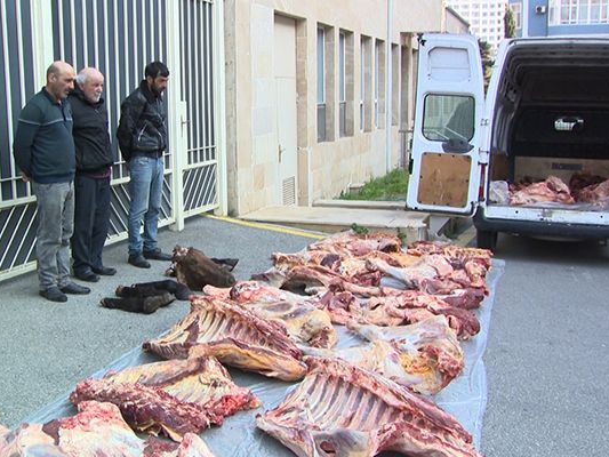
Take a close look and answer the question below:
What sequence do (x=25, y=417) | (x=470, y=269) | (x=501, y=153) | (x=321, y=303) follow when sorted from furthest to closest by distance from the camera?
(x=501, y=153)
(x=470, y=269)
(x=321, y=303)
(x=25, y=417)

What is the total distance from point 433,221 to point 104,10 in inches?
234

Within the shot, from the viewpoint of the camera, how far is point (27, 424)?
3916 mm

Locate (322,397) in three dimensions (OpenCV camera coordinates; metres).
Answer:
(0.10, 0.88, 4.29)

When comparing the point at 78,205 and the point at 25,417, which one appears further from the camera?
the point at 78,205

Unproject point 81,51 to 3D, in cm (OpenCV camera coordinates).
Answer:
(-209, -166, 767)

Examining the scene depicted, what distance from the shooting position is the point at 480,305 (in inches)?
276

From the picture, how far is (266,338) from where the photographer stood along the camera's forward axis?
5.01 m

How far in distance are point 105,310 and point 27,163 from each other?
1256mm

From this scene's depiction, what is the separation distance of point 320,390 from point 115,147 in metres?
4.78

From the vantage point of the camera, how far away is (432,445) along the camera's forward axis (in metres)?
3.87

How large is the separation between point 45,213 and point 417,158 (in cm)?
519

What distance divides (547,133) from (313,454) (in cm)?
953

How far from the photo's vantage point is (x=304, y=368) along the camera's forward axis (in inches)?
191

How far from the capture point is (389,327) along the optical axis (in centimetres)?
583

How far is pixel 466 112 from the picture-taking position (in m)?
9.88

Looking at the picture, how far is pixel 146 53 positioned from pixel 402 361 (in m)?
5.35

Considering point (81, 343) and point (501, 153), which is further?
point (501, 153)

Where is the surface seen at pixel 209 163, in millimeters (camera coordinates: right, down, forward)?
(-1224, -833, 10543)

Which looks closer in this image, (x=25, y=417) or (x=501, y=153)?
(x=25, y=417)

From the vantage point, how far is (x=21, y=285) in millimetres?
6743

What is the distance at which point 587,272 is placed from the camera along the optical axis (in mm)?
9361

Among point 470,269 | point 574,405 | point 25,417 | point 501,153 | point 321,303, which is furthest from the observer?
point 501,153
